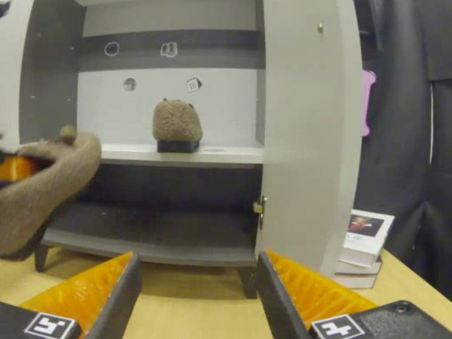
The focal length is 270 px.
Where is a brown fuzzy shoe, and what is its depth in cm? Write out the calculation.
Location: (176, 123)
Endpoints: (153, 125), (200, 125)
Size in the image = 200 - 153 = 47 px
Real size ~ 6.8 cm
Depth = focal length * real size / size in the image = 270 * 6.8 / 47 = 39.1 cm
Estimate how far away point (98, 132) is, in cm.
71.6
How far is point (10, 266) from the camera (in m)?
0.468
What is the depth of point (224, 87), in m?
0.669
